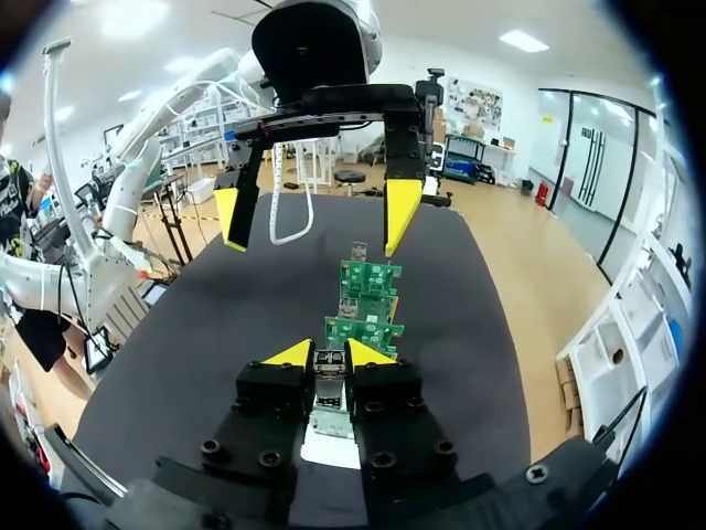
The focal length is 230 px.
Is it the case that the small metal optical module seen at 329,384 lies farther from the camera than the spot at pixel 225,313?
no
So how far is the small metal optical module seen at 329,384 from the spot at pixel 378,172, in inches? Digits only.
144.7
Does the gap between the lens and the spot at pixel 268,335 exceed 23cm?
yes
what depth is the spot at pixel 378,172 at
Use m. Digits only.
3.454
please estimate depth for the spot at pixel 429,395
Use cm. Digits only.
25.4
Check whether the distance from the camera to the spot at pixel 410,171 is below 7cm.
no
